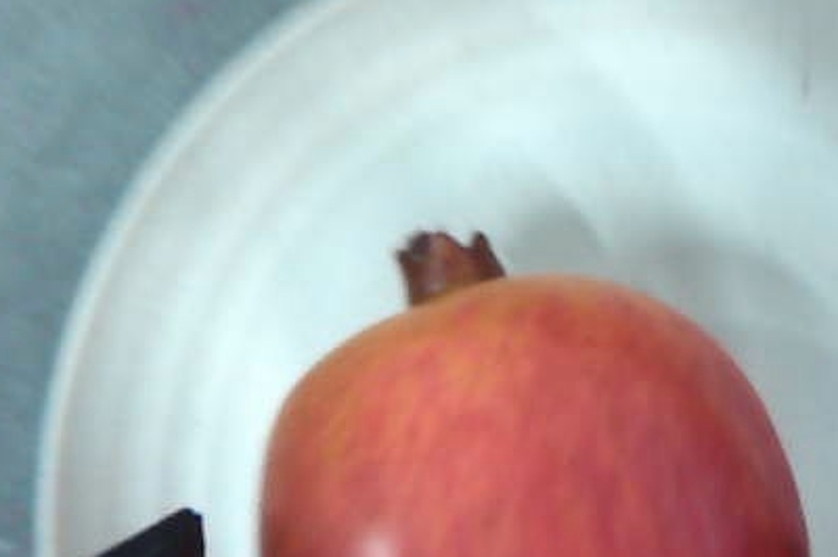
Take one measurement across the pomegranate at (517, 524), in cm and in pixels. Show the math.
True size ≈ 6.4 cm
Edges: (262, 524), (803, 524)
Apparent size = 803 - 262 = 541 px
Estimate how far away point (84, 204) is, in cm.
19.1
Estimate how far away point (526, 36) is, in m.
0.160
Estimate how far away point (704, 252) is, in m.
0.168
